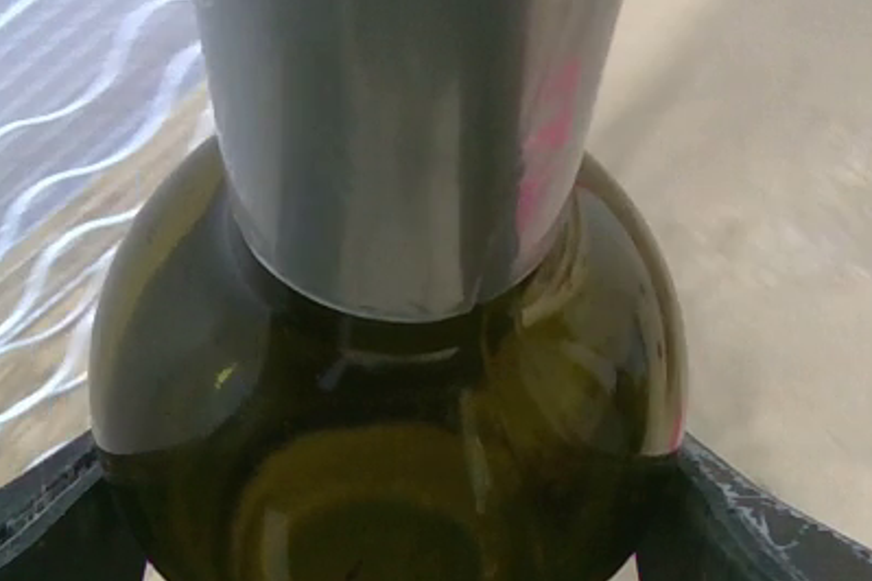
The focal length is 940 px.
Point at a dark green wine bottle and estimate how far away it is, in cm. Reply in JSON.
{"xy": [390, 477], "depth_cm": 9.6}
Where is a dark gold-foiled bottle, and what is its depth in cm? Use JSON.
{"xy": [390, 341], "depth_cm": 8.9}
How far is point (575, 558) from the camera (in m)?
0.107
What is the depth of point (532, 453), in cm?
9.8
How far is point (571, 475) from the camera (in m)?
0.101
